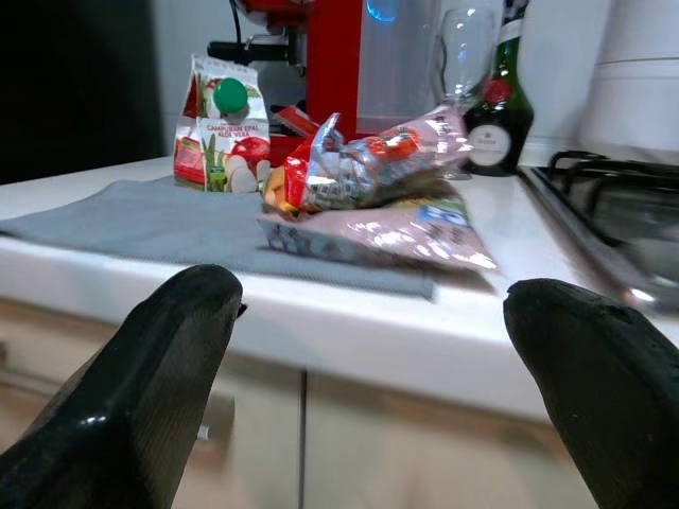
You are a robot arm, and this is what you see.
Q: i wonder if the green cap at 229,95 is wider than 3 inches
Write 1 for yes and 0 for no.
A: 0
